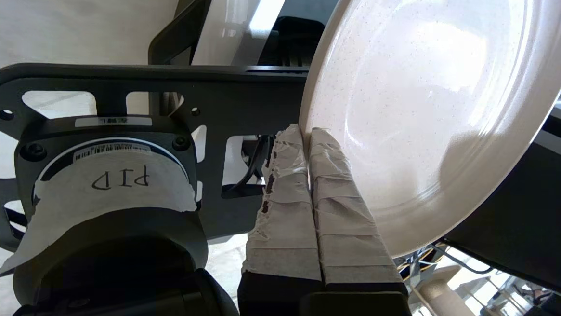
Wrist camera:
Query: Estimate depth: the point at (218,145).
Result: Around 239 millimeters.
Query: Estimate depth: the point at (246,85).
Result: Around 223 millimeters.
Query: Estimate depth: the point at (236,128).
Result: Around 237 millimeters.
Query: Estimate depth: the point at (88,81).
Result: Around 177 millimeters.
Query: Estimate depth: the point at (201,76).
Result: Around 204 millimeters.
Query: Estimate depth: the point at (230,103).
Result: Around 224 millimeters.
